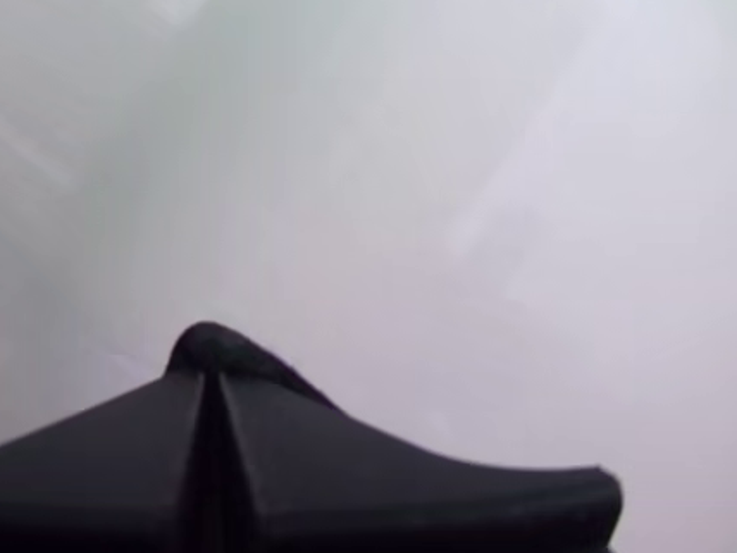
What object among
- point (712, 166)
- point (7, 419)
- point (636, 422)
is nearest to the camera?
point (7, 419)

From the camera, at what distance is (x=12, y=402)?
604mm

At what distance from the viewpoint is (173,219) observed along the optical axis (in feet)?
1.893

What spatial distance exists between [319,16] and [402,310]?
0.321m

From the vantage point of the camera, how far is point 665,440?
2.665ft

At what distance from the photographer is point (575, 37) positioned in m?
0.601

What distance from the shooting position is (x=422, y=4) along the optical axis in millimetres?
560

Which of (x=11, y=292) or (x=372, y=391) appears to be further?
(x=372, y=391)

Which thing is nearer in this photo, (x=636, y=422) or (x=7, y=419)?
(x=7, y=419)

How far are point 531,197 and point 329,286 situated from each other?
0.245 meters

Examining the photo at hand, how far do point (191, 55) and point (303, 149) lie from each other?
0.475 feet

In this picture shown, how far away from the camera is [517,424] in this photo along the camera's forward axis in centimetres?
73.7

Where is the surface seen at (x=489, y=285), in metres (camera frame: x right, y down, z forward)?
(0.139, 0.011, 0.667)

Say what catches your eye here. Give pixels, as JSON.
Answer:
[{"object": "t-shirt", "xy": [240, 350]}]

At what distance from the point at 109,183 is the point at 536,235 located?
1.536 ft

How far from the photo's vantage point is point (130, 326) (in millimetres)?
602

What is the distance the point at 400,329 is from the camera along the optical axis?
0.662 m

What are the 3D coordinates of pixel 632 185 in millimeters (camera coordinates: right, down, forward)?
(327, -100, 667)
